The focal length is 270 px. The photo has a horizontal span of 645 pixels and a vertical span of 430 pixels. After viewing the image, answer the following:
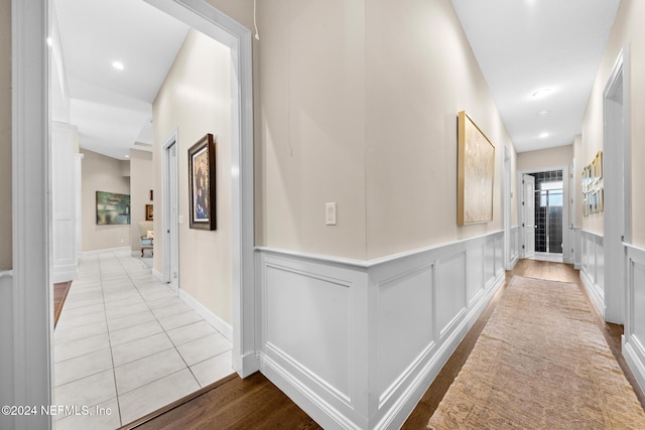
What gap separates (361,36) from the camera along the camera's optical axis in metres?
1.25

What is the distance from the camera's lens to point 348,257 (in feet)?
4.33

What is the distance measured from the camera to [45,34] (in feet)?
3.57

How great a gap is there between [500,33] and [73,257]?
283 inches

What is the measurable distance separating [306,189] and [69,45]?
4.05 meters

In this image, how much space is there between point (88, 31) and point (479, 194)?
478 centimetres

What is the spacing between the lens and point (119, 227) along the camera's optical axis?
868 cm

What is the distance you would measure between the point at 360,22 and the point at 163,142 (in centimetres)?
396

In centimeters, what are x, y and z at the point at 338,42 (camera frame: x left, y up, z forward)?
(-8, 89, 136)

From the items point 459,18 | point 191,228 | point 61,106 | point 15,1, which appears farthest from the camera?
point 61,106

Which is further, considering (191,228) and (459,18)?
(191,228)

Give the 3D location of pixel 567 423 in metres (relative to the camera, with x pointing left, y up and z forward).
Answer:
(-1.32, -1.12, 1.42)

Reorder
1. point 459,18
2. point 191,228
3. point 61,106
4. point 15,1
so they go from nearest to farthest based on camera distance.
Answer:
1. point 15,1
2. point 459,18
3. point 191,228
4. point 61,106

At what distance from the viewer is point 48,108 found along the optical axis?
43.8 inches

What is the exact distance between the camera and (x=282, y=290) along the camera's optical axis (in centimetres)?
171

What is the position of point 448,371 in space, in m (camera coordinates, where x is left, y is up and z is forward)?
(-0.90, -1.11, 1.88)

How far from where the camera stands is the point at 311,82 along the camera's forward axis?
1.50 meters

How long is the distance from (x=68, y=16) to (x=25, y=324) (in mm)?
3468

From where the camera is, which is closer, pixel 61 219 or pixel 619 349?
pixel 619 349

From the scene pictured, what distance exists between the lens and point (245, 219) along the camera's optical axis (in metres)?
1.83

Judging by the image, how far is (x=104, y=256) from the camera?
7523mm

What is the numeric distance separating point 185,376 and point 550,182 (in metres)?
9.72

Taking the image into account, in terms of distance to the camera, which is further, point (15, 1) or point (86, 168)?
point (86, 168)
